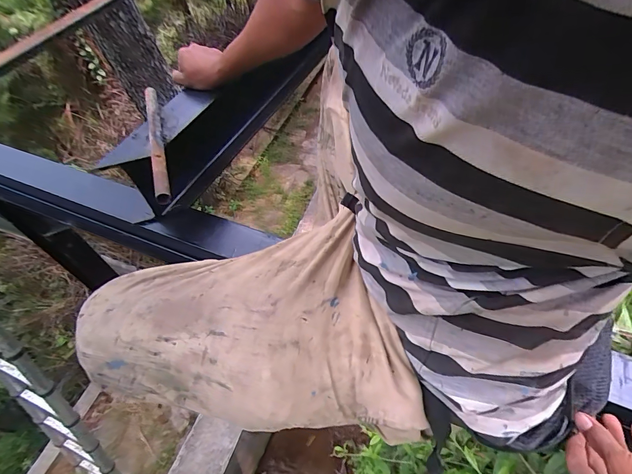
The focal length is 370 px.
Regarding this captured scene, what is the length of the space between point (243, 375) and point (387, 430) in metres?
0.165

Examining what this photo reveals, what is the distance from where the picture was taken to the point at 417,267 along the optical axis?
0.314 metres

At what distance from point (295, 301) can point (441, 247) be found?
19.0 cm

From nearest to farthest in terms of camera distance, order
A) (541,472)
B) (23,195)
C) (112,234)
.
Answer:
(541,472)
(112,234)
(23,195)

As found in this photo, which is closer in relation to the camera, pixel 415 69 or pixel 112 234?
pixel 415 69

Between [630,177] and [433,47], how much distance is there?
0.267 feet

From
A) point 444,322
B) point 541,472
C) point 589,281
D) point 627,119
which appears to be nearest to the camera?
point 627,119

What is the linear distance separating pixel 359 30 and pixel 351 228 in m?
0.271

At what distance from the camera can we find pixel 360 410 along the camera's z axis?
14.70 inches

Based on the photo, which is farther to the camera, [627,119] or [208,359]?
[208,359]

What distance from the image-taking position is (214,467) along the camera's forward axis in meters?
2.158

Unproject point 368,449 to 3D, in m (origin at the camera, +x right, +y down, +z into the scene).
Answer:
(0.140, 0.569, 0.987)

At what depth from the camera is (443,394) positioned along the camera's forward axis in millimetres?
348

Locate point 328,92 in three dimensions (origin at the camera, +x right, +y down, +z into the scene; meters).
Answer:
(0.022, -0.249, 0.632)

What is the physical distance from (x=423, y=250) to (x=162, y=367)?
0.277m

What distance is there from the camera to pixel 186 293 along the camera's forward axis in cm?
39.3

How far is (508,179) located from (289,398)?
0.952 feet

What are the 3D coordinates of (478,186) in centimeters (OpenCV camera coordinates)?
(7.1, -2.2, 16.1)

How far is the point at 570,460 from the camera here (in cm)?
40.4

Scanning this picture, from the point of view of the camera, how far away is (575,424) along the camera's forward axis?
398 mm

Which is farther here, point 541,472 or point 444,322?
point 541,472

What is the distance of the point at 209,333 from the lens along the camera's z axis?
0.367m

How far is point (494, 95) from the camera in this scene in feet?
0.408
